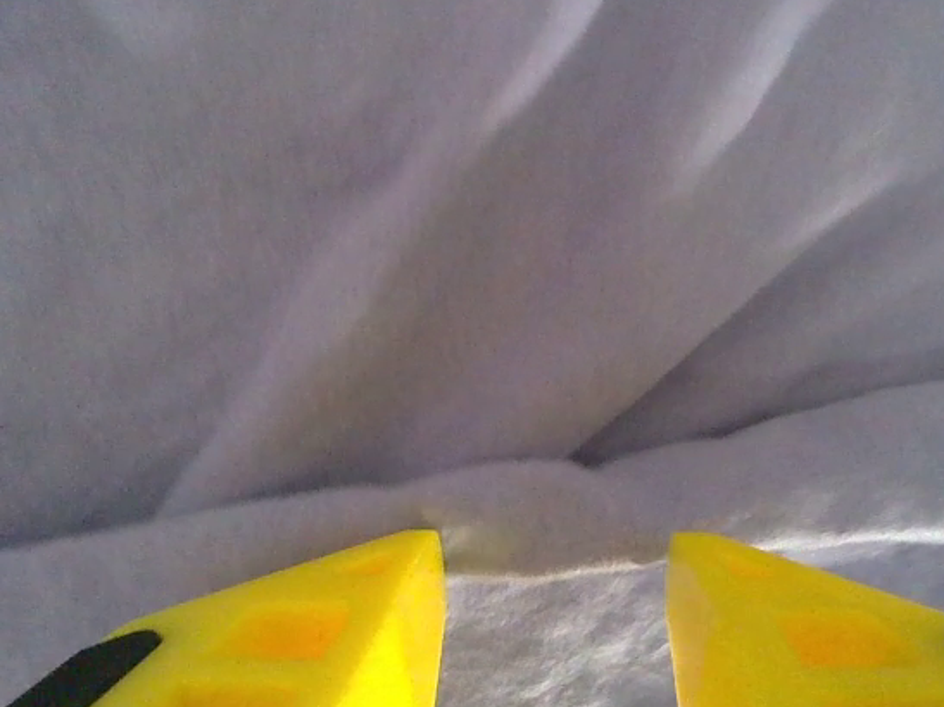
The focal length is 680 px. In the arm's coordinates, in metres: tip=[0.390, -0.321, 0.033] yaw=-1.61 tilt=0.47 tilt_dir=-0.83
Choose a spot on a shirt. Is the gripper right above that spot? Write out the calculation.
Shirt: at (520, 525)
Where the gripper would land: (541, 545)
Error right in the image ≈ -0.003 m
Error up in the image ≈ 0.003 m
Image right, in the arm's axes = (cos(yaw), sin(yaw)) = (cos(-1.61), sin(-1.61)) = (-0.039, -0.999)
Image up, in the arm's axes = (-sin(yaw), cos(yaw)) = (0.999, -0.039)
Move = error right * image right + error up * image up = -0.003 * (-0.039, -0.999) + 0.003 * (0.999, -0.039) = (0.003, 0.003) m
New position = tip + move = (0.390, -0.321) + (0.003, 0.003) = (0.393, -0.318) m
Length of the move = sqrt(0.003^2 + 0.003^2) = 0.004 m
Lined up (within 0.02 m)? 0.004 < 0.02, so yes
